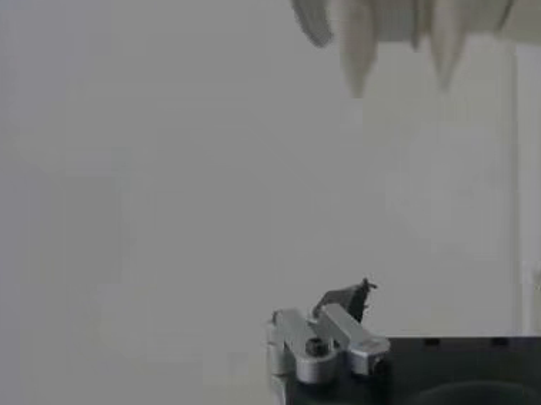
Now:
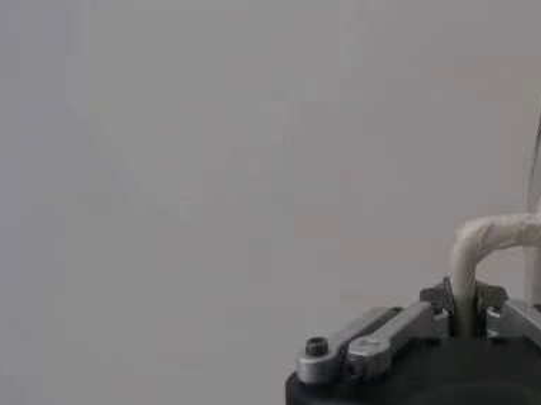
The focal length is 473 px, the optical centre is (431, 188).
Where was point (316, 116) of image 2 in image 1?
[24, 152]
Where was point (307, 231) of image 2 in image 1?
[20, 274]
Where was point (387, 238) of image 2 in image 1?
[116, 268]
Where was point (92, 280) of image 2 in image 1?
out of view
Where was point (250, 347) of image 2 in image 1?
out of view
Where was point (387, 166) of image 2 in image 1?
[111, 195]
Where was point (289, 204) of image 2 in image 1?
out of view
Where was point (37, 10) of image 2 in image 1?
out of view
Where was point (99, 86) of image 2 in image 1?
out of view
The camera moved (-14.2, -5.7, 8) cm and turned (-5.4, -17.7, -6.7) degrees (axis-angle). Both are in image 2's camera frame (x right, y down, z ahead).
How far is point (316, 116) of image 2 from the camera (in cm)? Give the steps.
Same point in image 1: (24, 152)
Lens distortion: too large to triangulate
Estimated depth ≈ 59.7 cm
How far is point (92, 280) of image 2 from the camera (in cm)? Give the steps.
Same point in image 1: out of view, so can't triangulate
Estimated depth ≈ 63.2 cm
